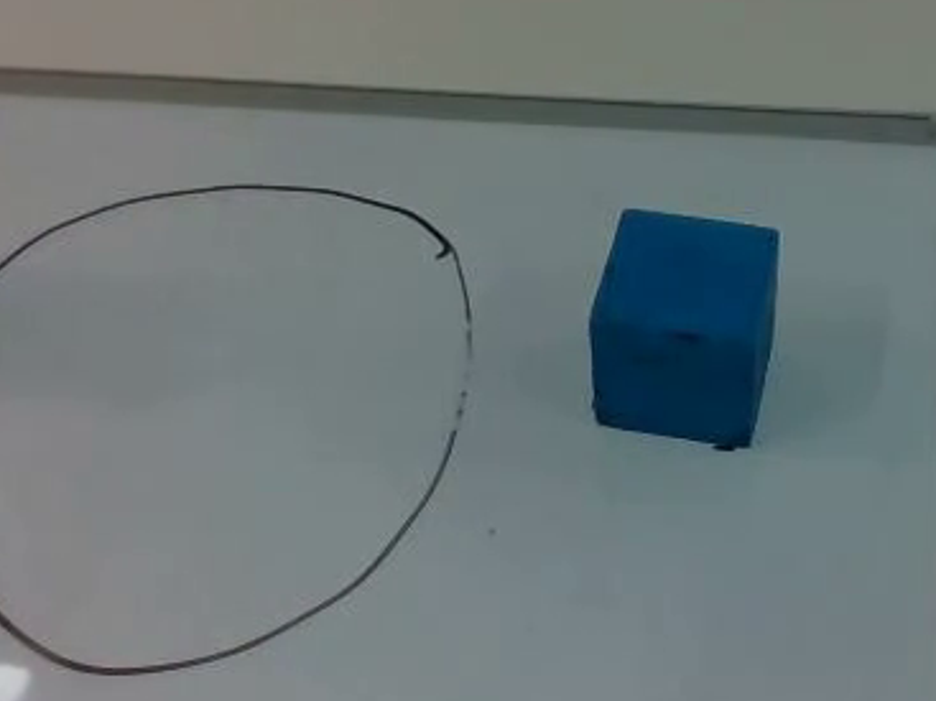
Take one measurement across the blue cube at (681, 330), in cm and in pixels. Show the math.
True span ≈ 6.7 cm
Edge pixels: (664, 434), (700, 218)
Span in pixels = √((700 - 664)² + (434 - 218)²) = 219 px
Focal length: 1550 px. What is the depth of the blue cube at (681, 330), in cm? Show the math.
Depth = focal length × true span / span in pixels = 1550 × 6.7 / 219 = 47.4 cm
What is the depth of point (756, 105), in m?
0.598
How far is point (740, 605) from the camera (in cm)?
44.2
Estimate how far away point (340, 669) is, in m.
0.431
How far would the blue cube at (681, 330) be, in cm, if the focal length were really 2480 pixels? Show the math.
Depth = focal length × true span / span in pixels = 2480 × 6.7 / 219 = 75.9 cm
